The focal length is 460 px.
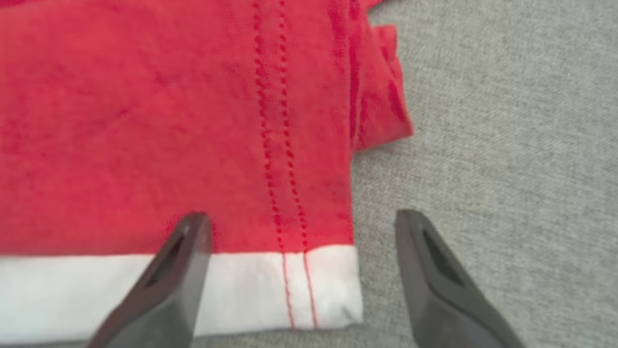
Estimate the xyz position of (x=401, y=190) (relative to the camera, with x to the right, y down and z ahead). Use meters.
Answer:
(0.024, 0.005, 0.123)

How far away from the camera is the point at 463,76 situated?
5.62 inches

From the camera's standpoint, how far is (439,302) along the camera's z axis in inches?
3.09

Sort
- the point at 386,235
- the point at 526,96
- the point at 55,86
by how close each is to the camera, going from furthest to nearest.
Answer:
the point at 526,96 → the point at 386,235 → the point at 55,86

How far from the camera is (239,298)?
0.10 meters

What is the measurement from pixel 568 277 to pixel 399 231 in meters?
0.05

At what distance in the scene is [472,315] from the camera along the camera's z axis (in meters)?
0.07

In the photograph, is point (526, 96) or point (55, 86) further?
point (526, 96)

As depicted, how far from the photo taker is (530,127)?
0.14 m

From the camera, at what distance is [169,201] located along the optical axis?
10.1 cm

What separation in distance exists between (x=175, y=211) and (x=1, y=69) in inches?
1.83

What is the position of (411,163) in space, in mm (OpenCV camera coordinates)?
(28, -3, 127)

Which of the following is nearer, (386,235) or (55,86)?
(55,86)

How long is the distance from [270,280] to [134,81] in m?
0.05

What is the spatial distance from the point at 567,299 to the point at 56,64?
130mm

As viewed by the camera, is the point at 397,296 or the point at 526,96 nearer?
the point at 397,296

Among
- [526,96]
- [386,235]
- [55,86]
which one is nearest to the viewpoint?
[55,86]

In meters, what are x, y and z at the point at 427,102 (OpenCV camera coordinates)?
(0.034, -0.021, 0.137)

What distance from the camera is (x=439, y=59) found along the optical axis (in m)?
0.14

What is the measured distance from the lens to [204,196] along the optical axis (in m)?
0.10

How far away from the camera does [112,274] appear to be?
3.91 inches
